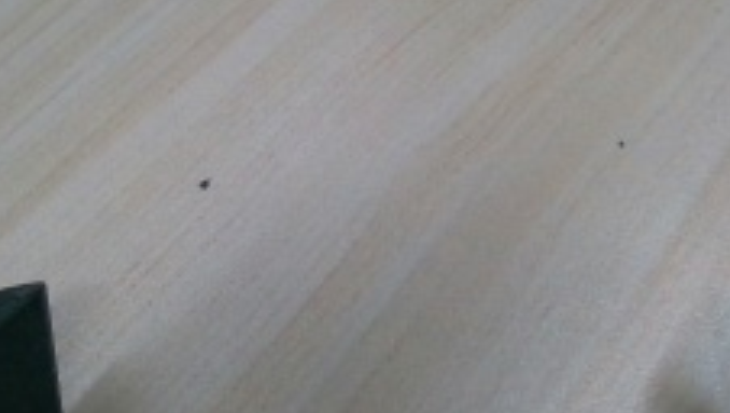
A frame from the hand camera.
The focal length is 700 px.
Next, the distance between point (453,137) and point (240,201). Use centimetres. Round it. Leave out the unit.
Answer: 4
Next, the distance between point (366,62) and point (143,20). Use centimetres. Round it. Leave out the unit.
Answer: 4
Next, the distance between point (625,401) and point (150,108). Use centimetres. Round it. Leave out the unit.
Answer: 9
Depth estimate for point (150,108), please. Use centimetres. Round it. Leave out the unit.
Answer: 12
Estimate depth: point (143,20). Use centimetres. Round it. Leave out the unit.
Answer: 13
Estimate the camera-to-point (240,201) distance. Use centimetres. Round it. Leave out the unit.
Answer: 11
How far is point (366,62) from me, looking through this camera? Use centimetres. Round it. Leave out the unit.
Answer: 13
